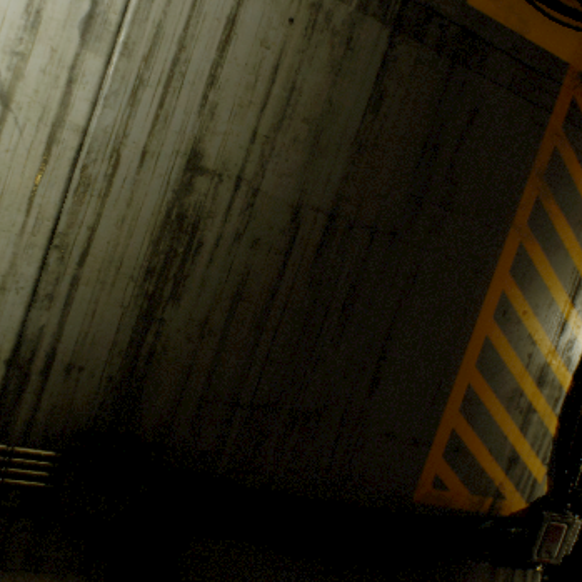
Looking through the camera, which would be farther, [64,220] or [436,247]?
[436,247]

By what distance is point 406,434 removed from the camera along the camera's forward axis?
5.37 metres

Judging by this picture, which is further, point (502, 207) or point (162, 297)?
point (502, 207)

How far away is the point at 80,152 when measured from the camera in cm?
350

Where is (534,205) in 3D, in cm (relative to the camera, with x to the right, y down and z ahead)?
(230, -84, 535)

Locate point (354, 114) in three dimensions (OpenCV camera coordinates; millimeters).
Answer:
(504, -1453, 4308)

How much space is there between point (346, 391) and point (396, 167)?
6.60 feet

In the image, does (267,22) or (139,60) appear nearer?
(139,60)

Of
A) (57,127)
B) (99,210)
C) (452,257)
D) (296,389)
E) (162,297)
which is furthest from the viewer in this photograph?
(452,257)

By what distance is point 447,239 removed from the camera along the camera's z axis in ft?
16.5

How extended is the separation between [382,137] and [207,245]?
174cm

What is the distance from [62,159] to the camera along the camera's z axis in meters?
3.46

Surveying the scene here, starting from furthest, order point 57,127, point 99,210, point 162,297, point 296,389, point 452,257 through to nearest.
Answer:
point 452,257 > point 296,389 > point 162,297 > point 99,210 > point 57,127

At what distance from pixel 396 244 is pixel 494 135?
1.37m

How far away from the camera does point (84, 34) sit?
331 cm

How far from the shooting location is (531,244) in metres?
5.46

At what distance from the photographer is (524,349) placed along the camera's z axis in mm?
5758

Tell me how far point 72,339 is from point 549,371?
4.78 m

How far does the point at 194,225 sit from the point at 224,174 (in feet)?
1.50

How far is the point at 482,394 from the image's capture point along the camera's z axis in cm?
567

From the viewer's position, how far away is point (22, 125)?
330 centimetres

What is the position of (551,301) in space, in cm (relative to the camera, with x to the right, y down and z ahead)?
(258, 6, 575)

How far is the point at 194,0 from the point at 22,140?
1561 mm
